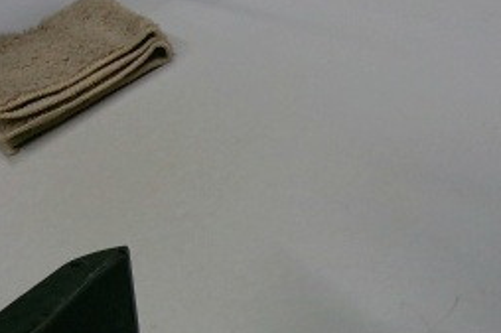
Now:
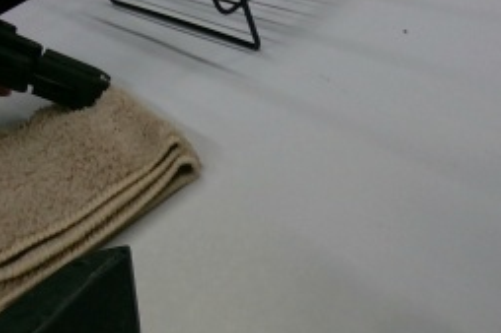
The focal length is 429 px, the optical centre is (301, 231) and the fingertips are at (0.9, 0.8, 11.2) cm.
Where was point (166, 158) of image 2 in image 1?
[144, 43]
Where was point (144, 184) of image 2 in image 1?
[126, 61]
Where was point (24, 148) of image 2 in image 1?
[31, 44]
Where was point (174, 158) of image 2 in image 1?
[151, 43]
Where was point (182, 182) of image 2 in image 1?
[158, 63]
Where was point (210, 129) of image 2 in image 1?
[182, 31]
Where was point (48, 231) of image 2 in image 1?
[46, 90]
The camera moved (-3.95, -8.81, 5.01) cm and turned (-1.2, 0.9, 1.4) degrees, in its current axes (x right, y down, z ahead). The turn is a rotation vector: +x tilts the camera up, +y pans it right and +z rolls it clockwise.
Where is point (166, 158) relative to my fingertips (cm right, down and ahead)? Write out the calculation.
Match in image 1: (144, 43)
Lens distortion: small
Without the rotation = (144, 43) rotated by (1.2, -0.9, -1.4) degrees = (130, 35)
Parallax in y = 35 - 158 = -123 px
Pixels from centre = 35 - 231 = -196 px
Depth = (focal length * move down - pixels from centre * move ahead) / parallax = (429 * (-8.81) - (-196) * 5.01) / (-123) = (-3779.49 - (-981.96)) / (-123) = -2797.53 / (-123) = 22.7 cm
Right of the camera = (x - centre x) * depth / focal length = (166 - 301) * 22.7 / 429 = -7.1 cm
Down from the camera = (y - centre y) * depth / focal length = (158 - 231) * 22.7 / 429 = -3.9 cm
Offset = (right, down, depth) - fingertips = (-7.1, -3.9, 22.7) - (0.9, 0.8, 11.2) = (-8.0, -4.7, 11.5) cm
Between the fingers? no
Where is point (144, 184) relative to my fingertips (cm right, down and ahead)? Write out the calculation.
Match in image 1: (126, 61)
Lens distortion: small
Without the rotation = (126, 61) rotated by (1.2, -0.9, -1.4) degrees = (112, 54)
Parallax in y = 54 - 184 = -130 px
Pixels from centre = 54 - 231 = -177 px
Depth = (focal length * move down - pixels from centre * move ahead) / parallax = (429 * (-8.81) - (-177) * 5.01) / (-130) = (-3779.49 - (-886.77)) / (-130) = -2892.72 / (-130) = 22.3 cm
Right of the camera = (x - centre x) * depth / focal length = (144 - 301) * 22.3 / 429 = -8.2 cm
Down from the camera = (y - centre y) * depth / focal length = (184 - 231) * 22.3 / 429 = -2.4 cm
Offset = (right, down, depth) - fingertips = (-8.2, -2.4, 22.3) - (0.9, 0.8, 11.2) = (-9.1, -3.2, 11.1) cm
Between the fingers? no
